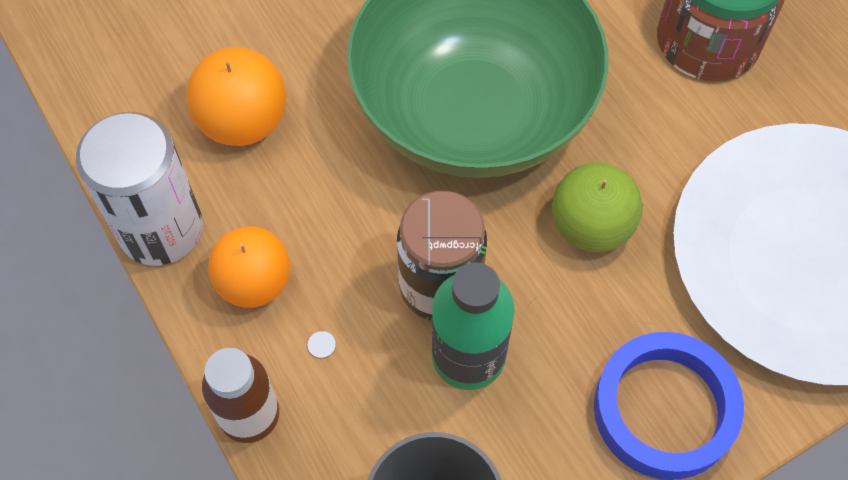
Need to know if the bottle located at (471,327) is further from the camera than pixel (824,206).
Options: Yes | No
No
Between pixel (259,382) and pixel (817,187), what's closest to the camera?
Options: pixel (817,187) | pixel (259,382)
pixel (259,382)
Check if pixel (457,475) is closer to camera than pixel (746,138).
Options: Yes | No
Yes
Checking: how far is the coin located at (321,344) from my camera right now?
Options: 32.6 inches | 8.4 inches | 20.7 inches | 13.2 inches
32.6 inches
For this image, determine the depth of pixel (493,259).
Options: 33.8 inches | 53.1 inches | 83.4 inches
33.8 inches
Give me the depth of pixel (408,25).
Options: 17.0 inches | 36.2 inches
36.2 inches
